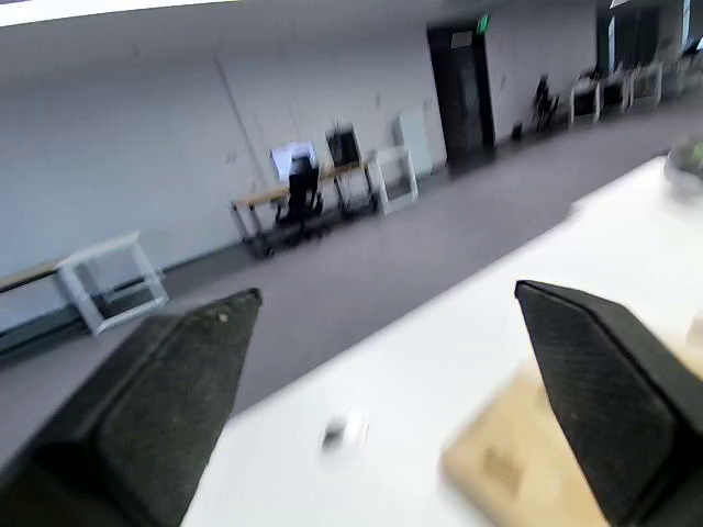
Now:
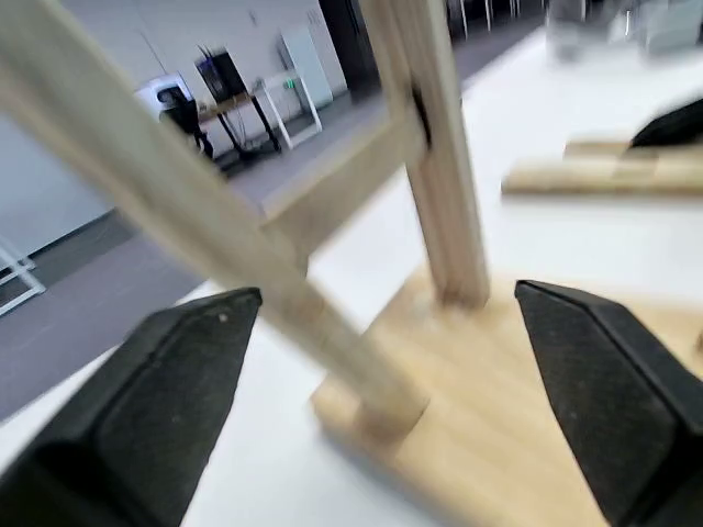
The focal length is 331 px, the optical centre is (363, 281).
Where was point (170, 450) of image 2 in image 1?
on the gripper
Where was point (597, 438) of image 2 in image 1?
on the gripper
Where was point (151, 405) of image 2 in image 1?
on the gripper
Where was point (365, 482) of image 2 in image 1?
out of view
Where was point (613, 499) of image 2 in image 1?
on the gripper
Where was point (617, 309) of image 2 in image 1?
on the gripper
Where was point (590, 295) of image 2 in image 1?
on the gripper
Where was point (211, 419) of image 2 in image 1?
on the gripper
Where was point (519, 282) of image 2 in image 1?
on the gripper
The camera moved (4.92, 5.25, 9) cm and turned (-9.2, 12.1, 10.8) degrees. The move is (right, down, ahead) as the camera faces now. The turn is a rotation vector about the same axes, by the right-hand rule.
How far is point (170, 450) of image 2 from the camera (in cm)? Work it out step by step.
In image 1: it moves with the camera, so can't triangulate
Depth ~ 6.1 cm
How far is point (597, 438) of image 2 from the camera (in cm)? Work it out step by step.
In image 1: it moves with the camera, so can't triangulate
Depth ~ 6.5 cm
